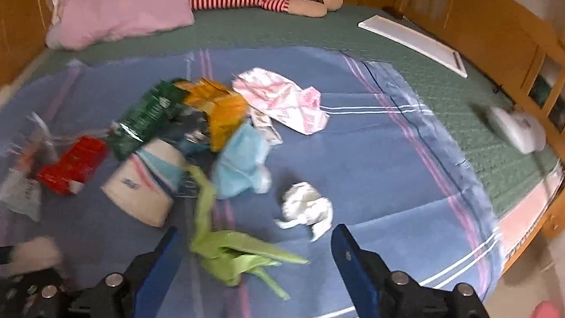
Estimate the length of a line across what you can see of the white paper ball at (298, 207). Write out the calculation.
Physical span ≈ 5.8 cm
Endpoints: (281, 200), (332, 221)
Span in the image = √((332 - 281)² + (221 - 200)²) = 55 px
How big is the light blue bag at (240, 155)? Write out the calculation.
Physical span ≈ 7.2 cm
Endpoints: (240, 126), (241, 193)
Span in the image = √((241 - 240)² + (193 - 126)²) = 67 px
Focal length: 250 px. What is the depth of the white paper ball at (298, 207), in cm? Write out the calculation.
Distance = focal length · physical span / span in the image = 250 · 5.8 / 55 = 26.4 cm
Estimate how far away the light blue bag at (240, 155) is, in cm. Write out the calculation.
Distance = focal length · physical span / span in the image = 250 · 7.2 / 67 = 26.9 cm
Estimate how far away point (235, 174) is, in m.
0.26
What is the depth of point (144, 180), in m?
0.25
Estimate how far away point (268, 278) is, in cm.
21.8
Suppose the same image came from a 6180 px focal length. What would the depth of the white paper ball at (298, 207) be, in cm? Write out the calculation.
Distance = focal length · physical span / span in the image = 6180 · 5.8 / 55 = 651.7 cm
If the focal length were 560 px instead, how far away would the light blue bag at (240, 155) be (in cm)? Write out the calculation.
Distance = focal length · physical span / span in the image = 560 · 7.2 / 67 = 60.2 cm
